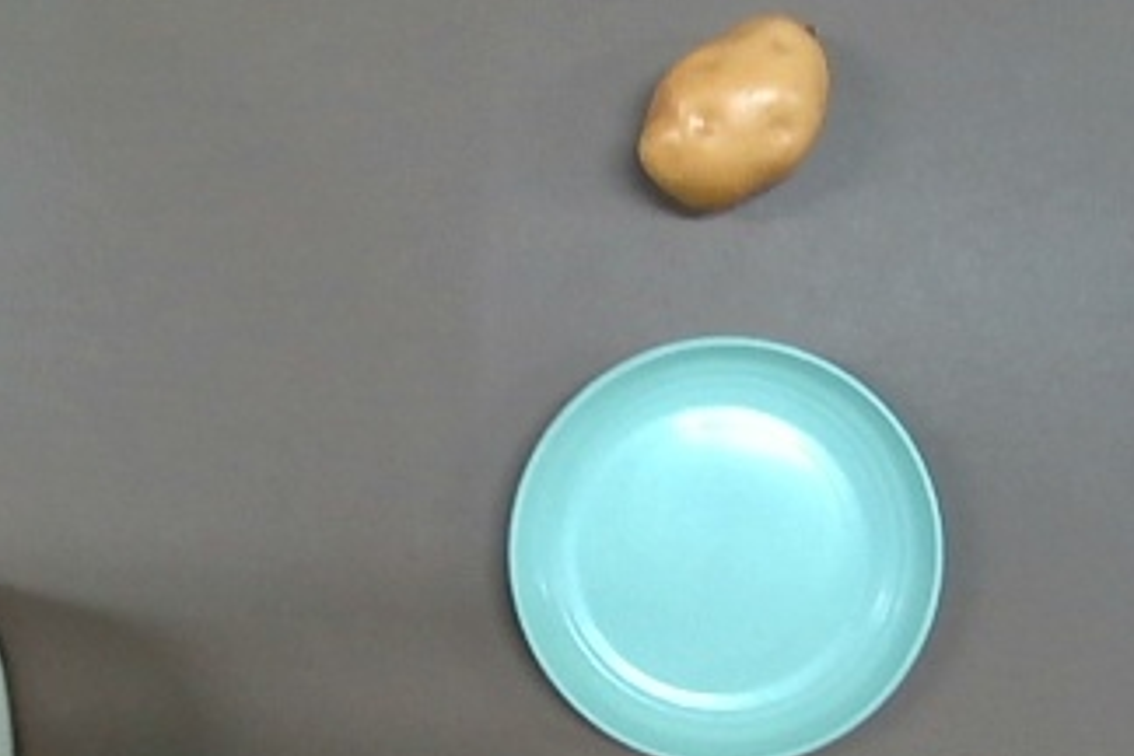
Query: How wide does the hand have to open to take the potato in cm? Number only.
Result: 8.8
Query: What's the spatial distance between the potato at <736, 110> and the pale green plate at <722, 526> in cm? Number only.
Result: 18.6
